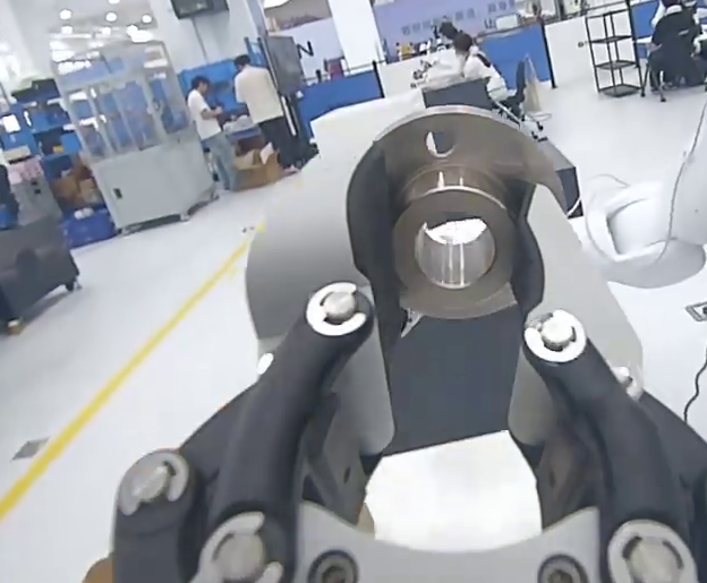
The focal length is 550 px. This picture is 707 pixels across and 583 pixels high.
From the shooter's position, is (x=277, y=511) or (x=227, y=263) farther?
(x=227, y=263)

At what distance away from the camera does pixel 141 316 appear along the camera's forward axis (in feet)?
12.71

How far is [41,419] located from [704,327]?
3.04 meters

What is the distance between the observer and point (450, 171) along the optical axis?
0.12 meters

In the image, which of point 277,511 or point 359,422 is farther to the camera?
point 359,422

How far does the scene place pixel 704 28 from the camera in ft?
17.46

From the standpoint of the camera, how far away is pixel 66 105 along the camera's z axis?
6.04m

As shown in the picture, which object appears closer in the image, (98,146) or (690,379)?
(690,379)

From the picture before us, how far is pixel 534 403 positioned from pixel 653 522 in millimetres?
28

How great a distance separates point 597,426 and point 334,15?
7.95 metres

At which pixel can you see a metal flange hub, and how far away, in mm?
(448,243), 133 mm

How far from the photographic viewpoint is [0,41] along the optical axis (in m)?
6.99

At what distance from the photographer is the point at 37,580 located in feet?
6.38

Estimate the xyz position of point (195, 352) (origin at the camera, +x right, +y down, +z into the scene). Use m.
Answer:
(-0.835, 0.316, 3.149)

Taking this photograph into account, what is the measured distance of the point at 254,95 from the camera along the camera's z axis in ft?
20.30

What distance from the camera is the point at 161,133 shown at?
6.13m

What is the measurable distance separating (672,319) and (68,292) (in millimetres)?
4630

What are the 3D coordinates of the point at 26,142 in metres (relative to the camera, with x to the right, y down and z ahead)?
(-3.738, -1.713, 6.545)
